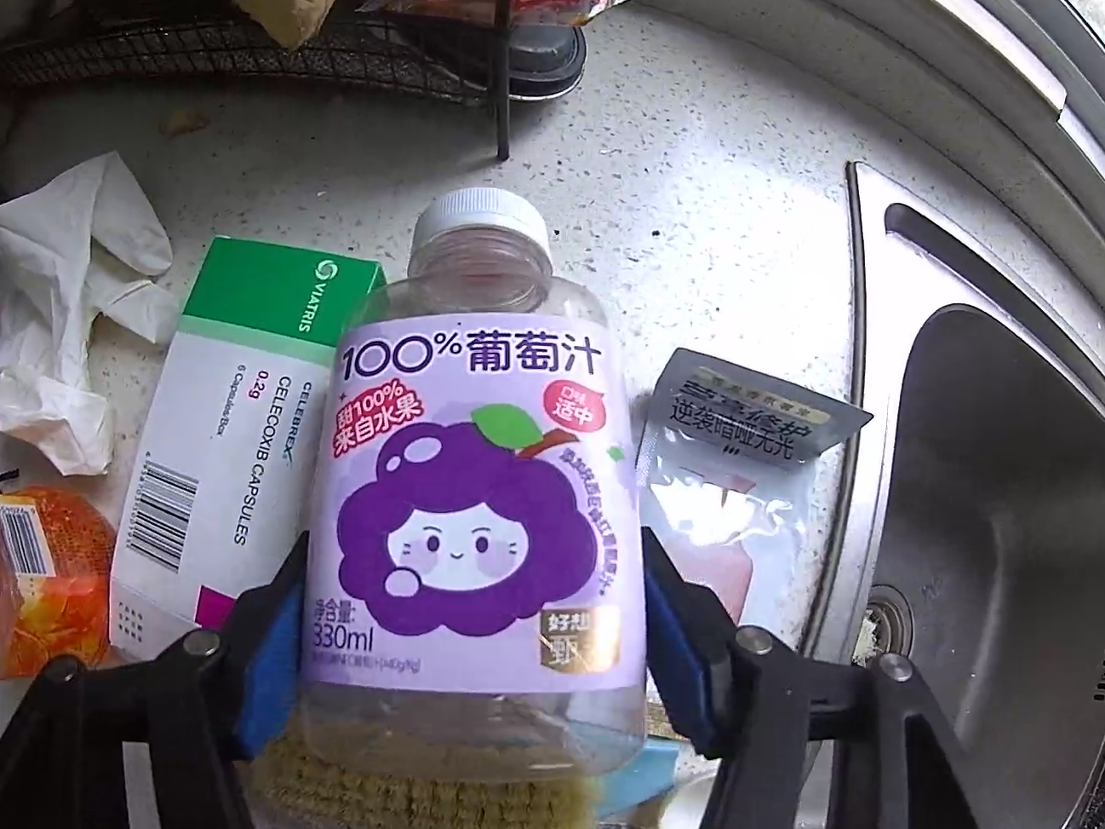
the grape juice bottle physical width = 0.060m
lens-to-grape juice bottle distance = 0.079m
